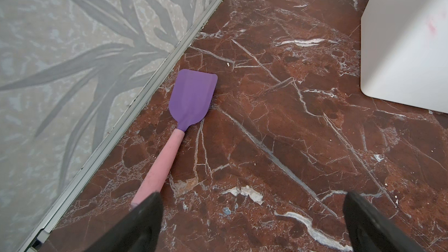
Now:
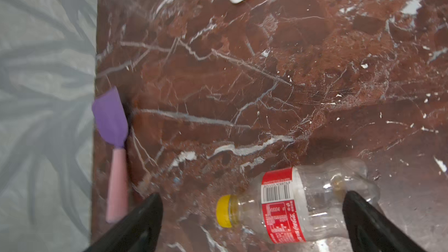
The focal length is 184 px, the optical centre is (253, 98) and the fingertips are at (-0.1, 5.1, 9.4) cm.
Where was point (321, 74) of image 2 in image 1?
[431, 220]
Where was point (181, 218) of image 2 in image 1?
out of view
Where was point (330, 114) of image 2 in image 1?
out of view
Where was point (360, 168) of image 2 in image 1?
out of view
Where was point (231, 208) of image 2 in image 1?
out of view
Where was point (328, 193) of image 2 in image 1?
out of view
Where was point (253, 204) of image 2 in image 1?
out of view
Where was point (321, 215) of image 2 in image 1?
out of view
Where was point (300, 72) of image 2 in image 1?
[409, 202]
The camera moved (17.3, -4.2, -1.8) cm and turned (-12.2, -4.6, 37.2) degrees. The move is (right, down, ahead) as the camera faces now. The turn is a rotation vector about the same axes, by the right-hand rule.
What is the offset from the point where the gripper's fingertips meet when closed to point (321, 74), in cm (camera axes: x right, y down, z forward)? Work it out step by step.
Same point in image 1: (431, 220)
Lens distortion: small
With the camera's turn undone = (431, 220) rotated by (12.2, 4.6, -37.2) degrees = (481, 44)
Parallax in x = 481 - 321 = 160 px
Pixels from centre = 481 - 253 = 228 px
Depth = (focal length * move right - pixels from centre * move ahead) / parallax = (184 * 17.3 - 228 * (-1.8)) / 160 = (3183.2 - (-410.4)) / 160 = 3593.6 / 160 = 22.5 cm
Right of the camera: about 8.4 cm
Down from the camera: about -2.8 cm
From the fingertips = (right, down, depth) - fingertips = (8.4, -2.8, 22.5) - (-0.1, 5.1, 9.4) = (8.5, -7.9, 13.1) cm
Would the fingertips close on that exact spot? no
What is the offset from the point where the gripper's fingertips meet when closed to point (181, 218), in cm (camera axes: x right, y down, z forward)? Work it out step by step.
Same point in image 1: out of view, so can't triangulate
Depth: about 26.5 cm
Right of the camera: about -10.3 cm
Down from the camera: about 16.1 cm
From the fingertips = (right, down, depth) - fingertips = (-10.3, 16.1, 26.5) - (-0.1, 5.1, 9.4) = (-10.2, 11.0, 17.1) cm
Would the fingertips close on that exact spot? no
